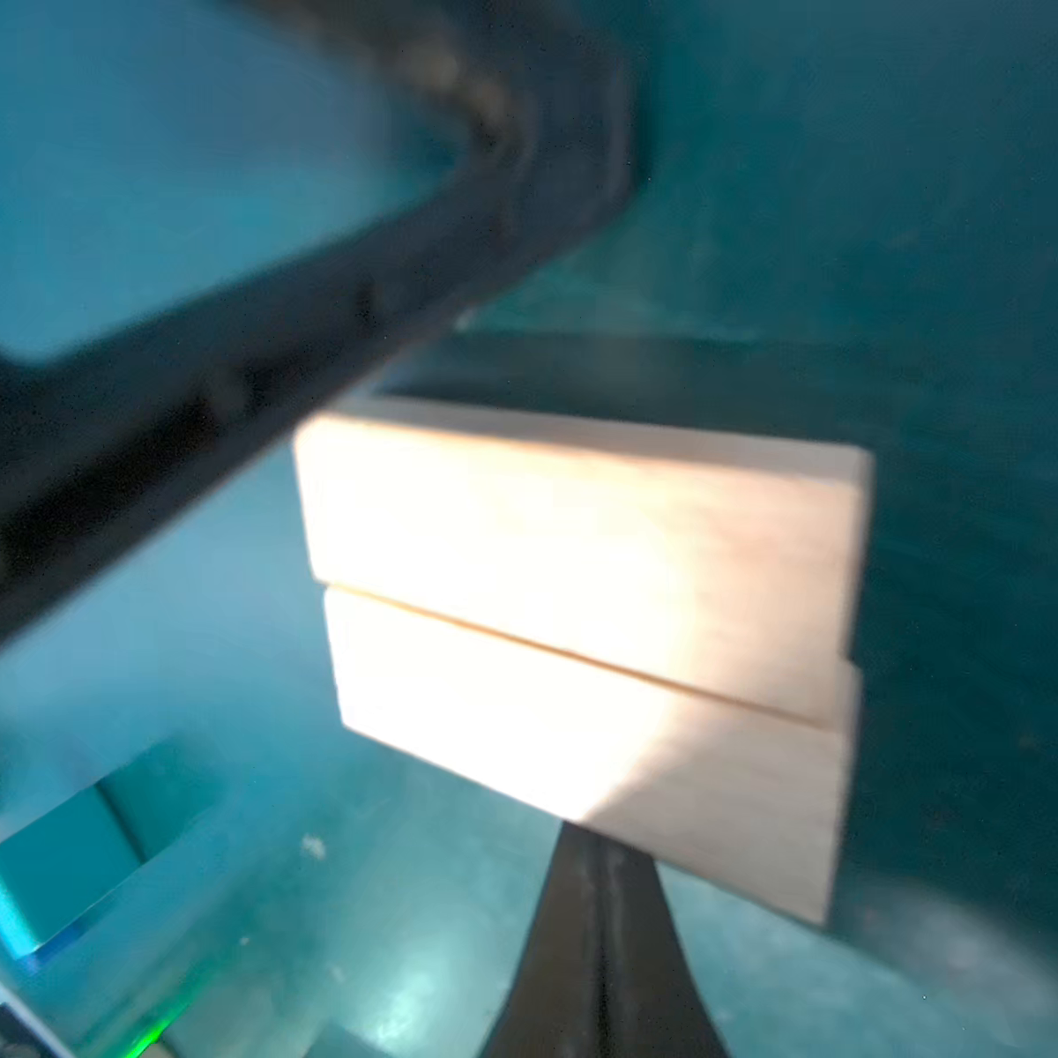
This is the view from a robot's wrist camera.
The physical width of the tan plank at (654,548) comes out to 2.6 cm.
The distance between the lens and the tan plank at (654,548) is 6.5 cm.
